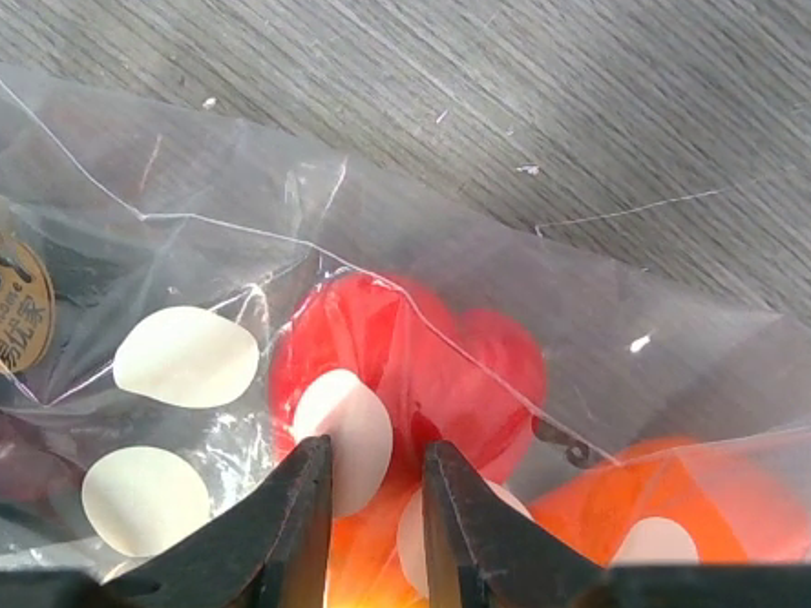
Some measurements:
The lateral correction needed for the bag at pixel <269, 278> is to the left.
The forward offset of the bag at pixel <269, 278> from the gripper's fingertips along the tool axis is 6 cm.
